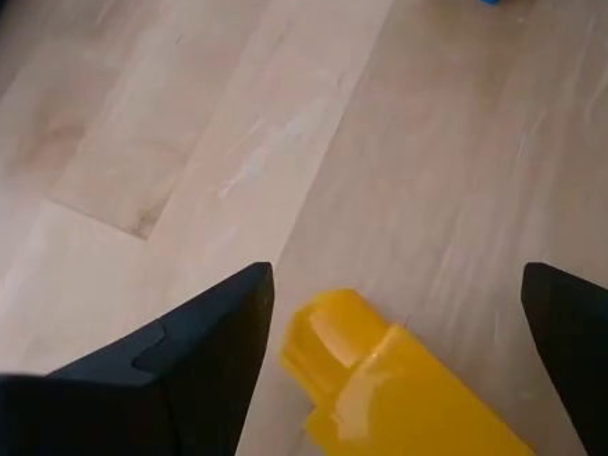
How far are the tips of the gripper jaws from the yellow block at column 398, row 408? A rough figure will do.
3 cm.

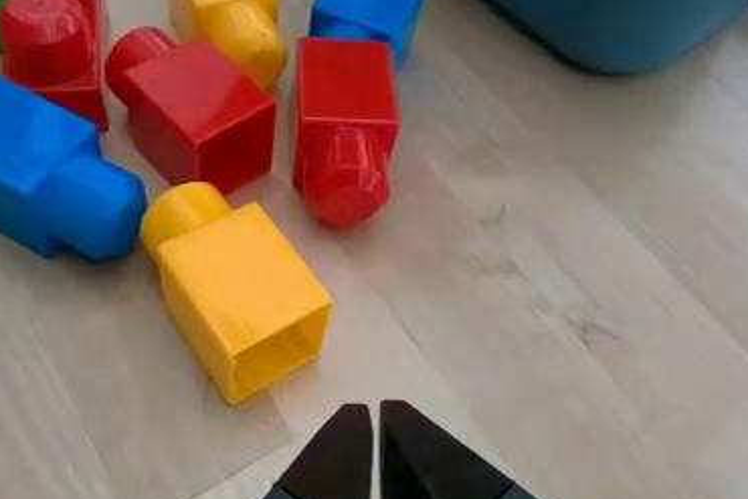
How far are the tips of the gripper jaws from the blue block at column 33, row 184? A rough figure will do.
12 cm.

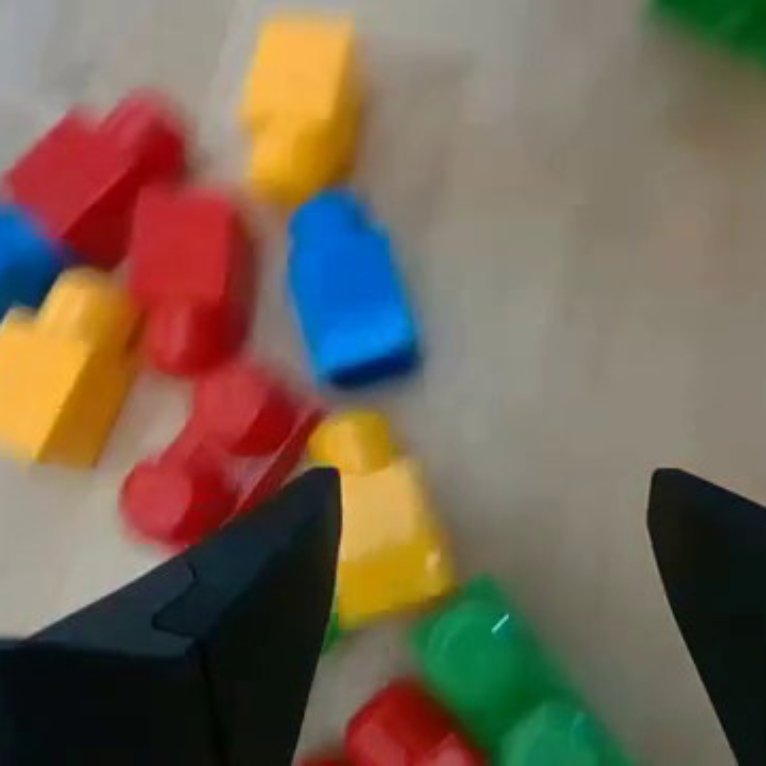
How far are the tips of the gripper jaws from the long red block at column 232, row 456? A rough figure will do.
11 cm.

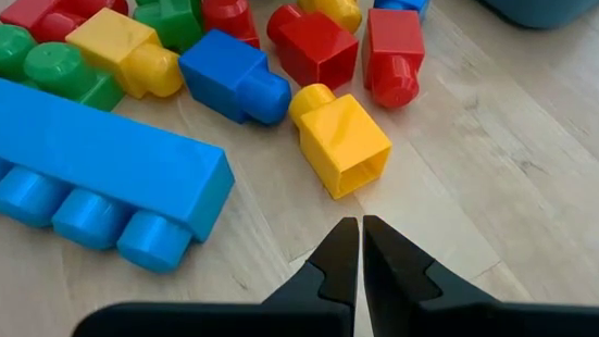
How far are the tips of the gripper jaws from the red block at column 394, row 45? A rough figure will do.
13 cm.

